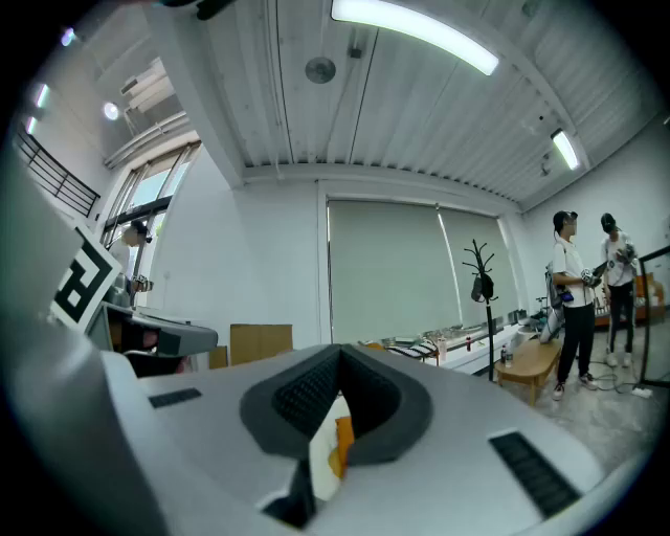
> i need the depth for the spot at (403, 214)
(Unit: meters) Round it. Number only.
2.08
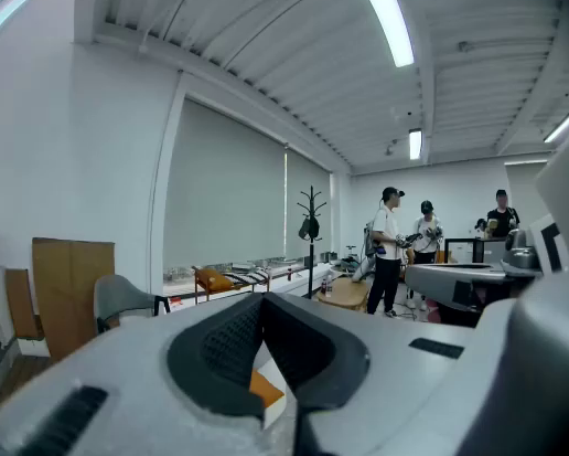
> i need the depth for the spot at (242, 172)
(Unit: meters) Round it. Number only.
1.90
